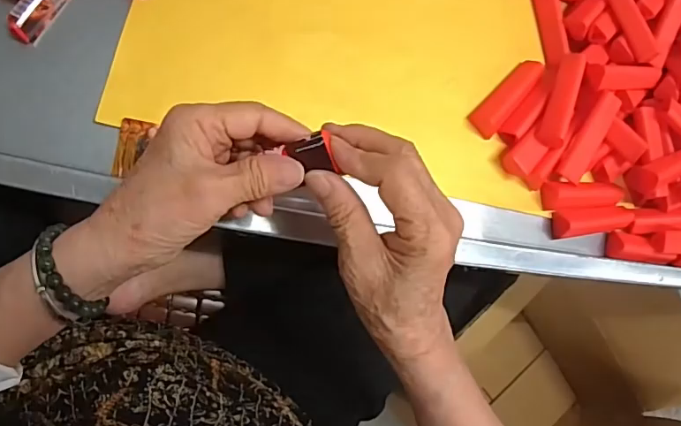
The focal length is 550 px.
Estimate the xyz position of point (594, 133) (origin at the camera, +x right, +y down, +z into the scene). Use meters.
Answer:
(0.214, -0.065, 0.422)

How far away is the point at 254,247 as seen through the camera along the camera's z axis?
594 millimetres

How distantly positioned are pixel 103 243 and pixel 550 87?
0.363 m

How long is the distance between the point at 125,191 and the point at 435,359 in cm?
19.0

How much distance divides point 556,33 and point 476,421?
1.101 ft

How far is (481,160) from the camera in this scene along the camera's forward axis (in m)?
0.427

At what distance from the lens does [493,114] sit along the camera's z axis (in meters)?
0.429

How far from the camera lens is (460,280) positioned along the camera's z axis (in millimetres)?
607

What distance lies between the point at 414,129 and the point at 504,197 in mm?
95

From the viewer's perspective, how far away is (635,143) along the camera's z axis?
42.1 centimetres

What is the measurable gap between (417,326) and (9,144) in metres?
0.295

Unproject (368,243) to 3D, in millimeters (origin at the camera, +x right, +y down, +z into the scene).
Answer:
(14, 15, 276)

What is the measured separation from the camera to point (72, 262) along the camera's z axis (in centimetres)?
25.4

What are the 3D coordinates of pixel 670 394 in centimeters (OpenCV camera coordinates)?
(60.7, 35.1, 84.3)

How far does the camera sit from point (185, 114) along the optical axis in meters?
0.267

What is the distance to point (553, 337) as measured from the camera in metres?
1.038

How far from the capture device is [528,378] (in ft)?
3.479
